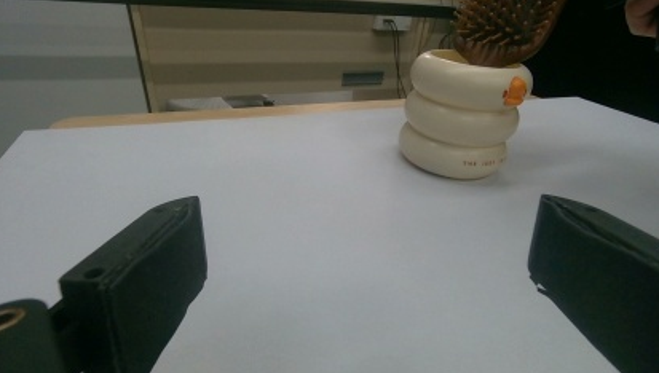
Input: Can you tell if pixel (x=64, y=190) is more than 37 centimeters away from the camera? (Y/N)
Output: N
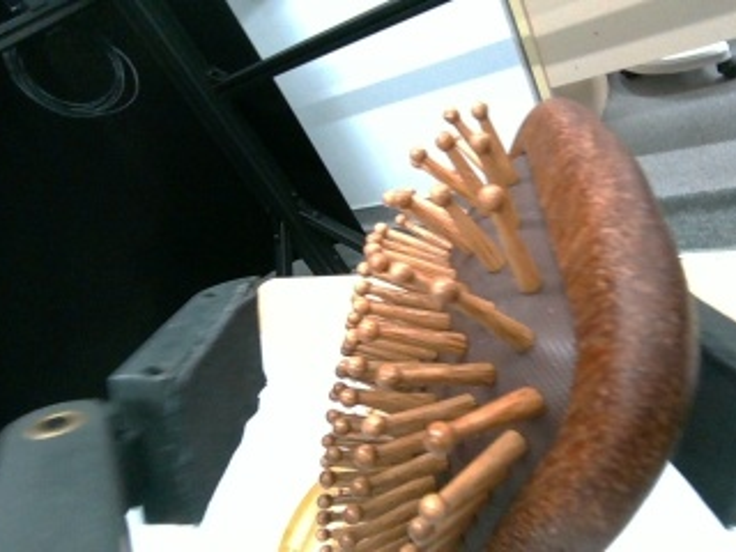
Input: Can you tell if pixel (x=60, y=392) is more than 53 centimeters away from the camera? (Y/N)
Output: Y
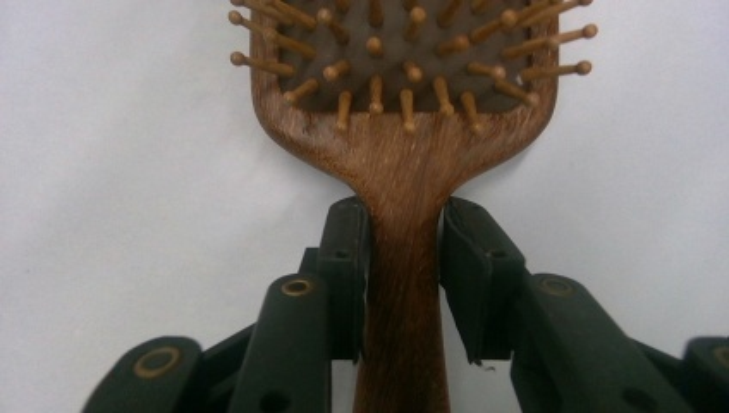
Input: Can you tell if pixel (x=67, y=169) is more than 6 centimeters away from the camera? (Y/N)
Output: Y
